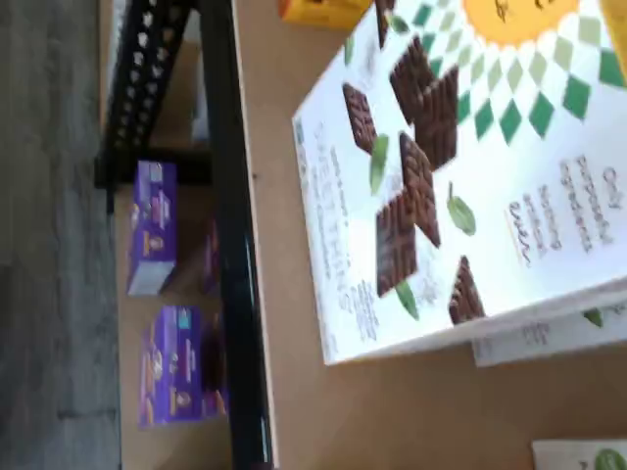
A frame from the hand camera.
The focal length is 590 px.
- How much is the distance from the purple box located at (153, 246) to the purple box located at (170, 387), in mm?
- It comes to 174 millimeters.
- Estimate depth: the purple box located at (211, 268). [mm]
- Roughly 898 millimeters.
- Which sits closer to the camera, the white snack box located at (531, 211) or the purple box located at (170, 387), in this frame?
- Going with the white snack box.
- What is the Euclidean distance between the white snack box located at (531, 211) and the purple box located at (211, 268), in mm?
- Roughly 767 millimeters.
